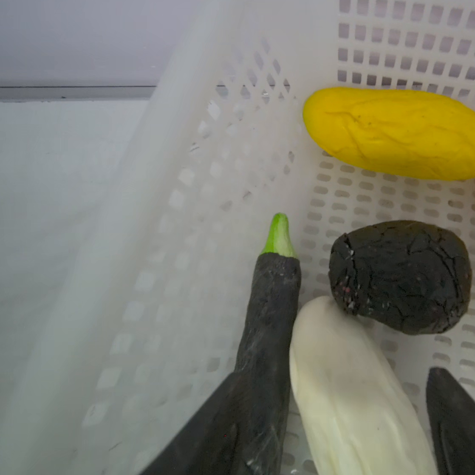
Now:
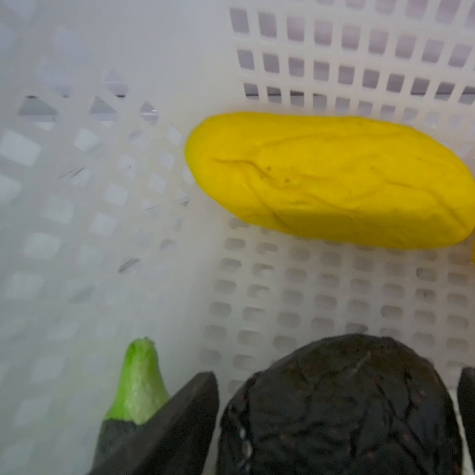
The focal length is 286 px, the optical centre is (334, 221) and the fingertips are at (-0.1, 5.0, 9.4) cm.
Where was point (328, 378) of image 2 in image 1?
[392, 228]
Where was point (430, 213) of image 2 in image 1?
[458, 147]
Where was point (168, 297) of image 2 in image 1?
[285, 204]
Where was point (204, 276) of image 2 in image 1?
[305, 196]
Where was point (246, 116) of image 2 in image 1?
[341, 89]
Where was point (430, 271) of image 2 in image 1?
[459, 202]
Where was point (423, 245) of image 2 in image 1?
[454, 175]
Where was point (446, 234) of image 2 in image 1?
[469, 165]
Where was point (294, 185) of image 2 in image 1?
[373, 127]
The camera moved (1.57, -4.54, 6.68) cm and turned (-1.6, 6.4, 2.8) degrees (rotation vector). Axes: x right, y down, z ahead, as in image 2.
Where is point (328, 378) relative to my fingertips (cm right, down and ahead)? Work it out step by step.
In image 1: (392, 228)
Lens distortion: small
Without the rotation = (392, 228) rotated by (1.6, -6.4, -2.8) degrees = (359, 218)
Disparity in y = 218 − 378 = -160 px
Pixels from centre = 218 − 221 = -3 px
Depth = (focal length × move down − pixels from centre × move ahead) ÷ disparity = (286 × (-4.54) − (-3) × 6.68) ÷ (-160) = (-1298.44 − (-20.04)) ÷ (-160) = -1278.4 ÷ (-160) = 8.0 cm
Right of the camera ≈ -0.2 cm
Down from the camera ≈ 4.1 cm
Offset = (right, down, depth) − fingertips = (-0.2, 4.1, 8.0) − (-0.1, 5.0, 9.4) = (-0.1, -0.9, -1.4) cm
Between the fingers? maybe
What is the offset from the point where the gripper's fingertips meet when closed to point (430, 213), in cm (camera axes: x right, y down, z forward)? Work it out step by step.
In image 1: (458, 147)
Lens distortion: small, but non-square pixels can throw off triangulation
Depth by eye ≈ 10.8 cm
Right of the camera = (x − centre x) × depth ÷ focal length = (430 − 334) × 10.8 ÷ 286 = 3.6 cm
Down from the camera = (y − centre y) × depth ÷ focal length = (213 − 221) × 10.8 ÷ 286 = -0.3 cm
Offset = (right, down, depth) − fingertips = (3.6, -0.3, 10.8) − (-0.1, 5.0, 9.4) = (3.7, -5.3, 1.4) cm
Between the fingers? no
